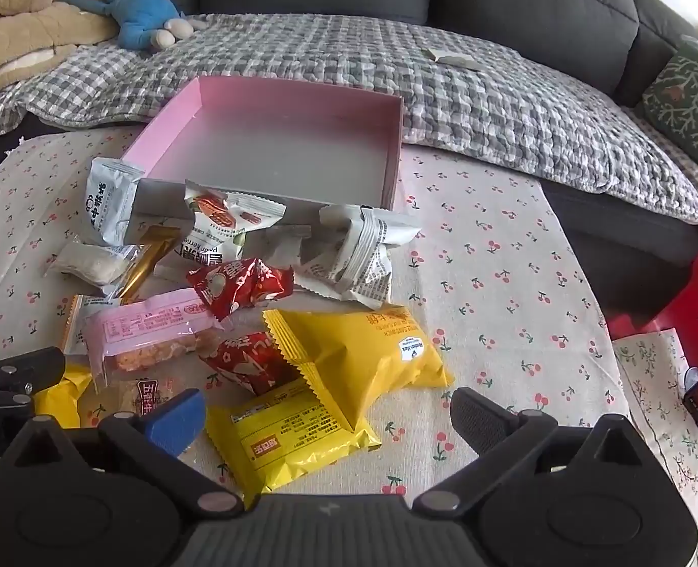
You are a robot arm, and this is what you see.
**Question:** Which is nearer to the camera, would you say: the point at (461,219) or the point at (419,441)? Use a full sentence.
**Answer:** Comparing how far the point at (461,219) and the point at (419,441) are from the camera, the nearer is the point at (419,441).

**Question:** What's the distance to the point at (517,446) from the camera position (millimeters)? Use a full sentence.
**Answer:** The point at (517,446) sits 72 millimeters from the camera.

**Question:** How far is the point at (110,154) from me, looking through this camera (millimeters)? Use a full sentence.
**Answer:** The distance from the camera to the point at (110,154) comes out to 383 millimeters.

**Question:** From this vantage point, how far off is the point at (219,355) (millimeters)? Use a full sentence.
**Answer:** In this image, the depth of the point at (219,355) is roughly 203 millimeters.

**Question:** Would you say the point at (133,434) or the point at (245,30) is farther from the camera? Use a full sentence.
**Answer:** Of the pair the point at (133,434) and the point at (245,30), the one farther out is the point at (245,30).

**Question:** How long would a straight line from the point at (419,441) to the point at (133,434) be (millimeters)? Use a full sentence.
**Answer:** The 3D distance between the point at (419,441) and the point at (133,434) comes to 180 millimeters.

